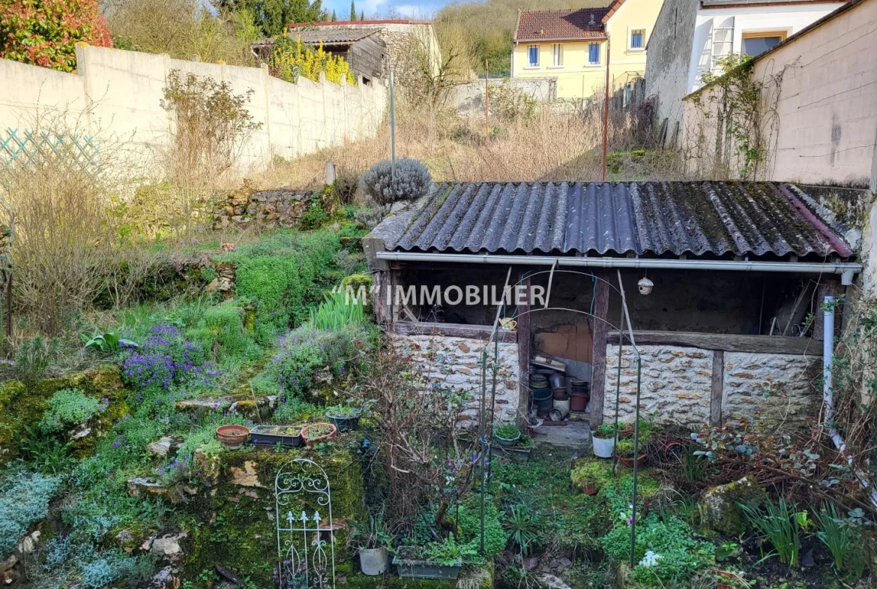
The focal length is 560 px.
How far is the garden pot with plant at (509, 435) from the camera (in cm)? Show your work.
Edge pixels: (493, 433), (521, 433)
Real span ≈ 33.5 cm
Span in the image = 521 - 493 = 28 px
Depth = focal length · real span / span in the image = 560 · 33.5 / 28 = 670.0 cm
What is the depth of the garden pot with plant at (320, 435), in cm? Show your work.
Edge pixels: (302, 438), (335, 425)
Real span ≈ 32.3 cm
Span in the image = √((335 - 302)² + (438 - 425)²) = 35 px
Depth = focal length · real span / span in the image = 560 · 32.3 / 35 = 516.8 cm
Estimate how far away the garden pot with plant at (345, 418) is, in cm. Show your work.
Edge pixels: (325, 415), (360, 415)
Real span ≈ 33.4 cm
Span in the image = 360 - 325 = 35 px
Depth = focal length · real span / span in the image = 560 · 33.4 / 35 = 534.4 cm
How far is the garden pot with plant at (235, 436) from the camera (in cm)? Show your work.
Edge pixels: (216, 435), (249, 435)
Real span ≈ 29.8 cm
Span in the image = 249 - 216 = 33 px
Depth = focal length · real span / span in the image = 560 · 29.8 / 33 = 505.7 cm
